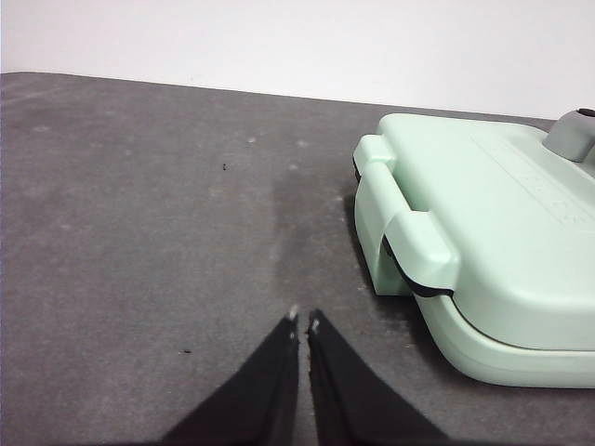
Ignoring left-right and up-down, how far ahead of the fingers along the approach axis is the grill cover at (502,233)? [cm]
11.3
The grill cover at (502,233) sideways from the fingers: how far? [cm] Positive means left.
-10.9
